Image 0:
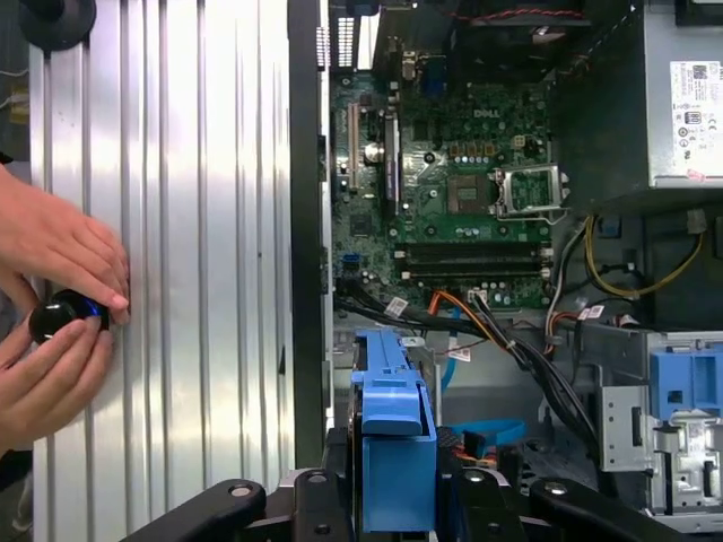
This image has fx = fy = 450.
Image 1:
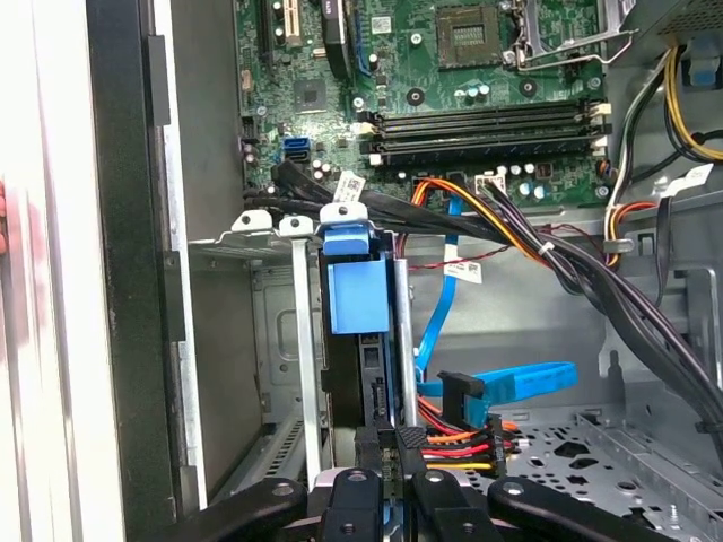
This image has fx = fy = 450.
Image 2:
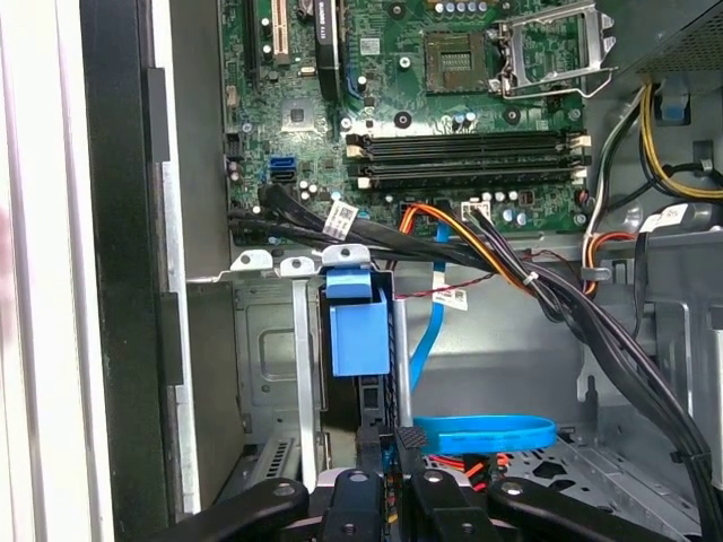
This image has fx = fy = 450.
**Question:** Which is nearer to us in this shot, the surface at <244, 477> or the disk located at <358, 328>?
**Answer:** the disk located at <358, 328>

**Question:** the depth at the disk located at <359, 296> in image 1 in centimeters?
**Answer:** roughly 16.3 centimeters

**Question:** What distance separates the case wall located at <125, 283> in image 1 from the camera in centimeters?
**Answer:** roughly 15.1 centimeters

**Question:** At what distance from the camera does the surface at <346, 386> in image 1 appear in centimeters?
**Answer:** roughly 16.9 centimeters

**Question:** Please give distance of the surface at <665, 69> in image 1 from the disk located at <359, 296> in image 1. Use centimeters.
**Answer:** roughly 26.1 centimeters

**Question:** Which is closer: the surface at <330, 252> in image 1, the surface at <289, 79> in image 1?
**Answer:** the surface at <330, 252> in image 1

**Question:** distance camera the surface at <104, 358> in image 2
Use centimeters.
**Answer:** roughly 14.5 centimeters

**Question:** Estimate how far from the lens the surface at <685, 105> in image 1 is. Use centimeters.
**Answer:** roughly 30.0 centimeters

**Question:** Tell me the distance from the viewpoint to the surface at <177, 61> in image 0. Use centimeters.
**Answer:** roughly 46.8 centimeters

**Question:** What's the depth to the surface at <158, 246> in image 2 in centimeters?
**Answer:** roughly 15.0 centimeters

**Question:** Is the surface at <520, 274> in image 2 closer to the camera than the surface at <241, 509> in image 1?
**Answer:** no

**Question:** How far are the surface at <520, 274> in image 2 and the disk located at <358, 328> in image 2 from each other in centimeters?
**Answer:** roughly 12.5 centimeters

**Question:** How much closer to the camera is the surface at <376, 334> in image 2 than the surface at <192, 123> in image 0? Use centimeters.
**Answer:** 30.3 centimeters

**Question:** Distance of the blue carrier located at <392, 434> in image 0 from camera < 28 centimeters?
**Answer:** yes

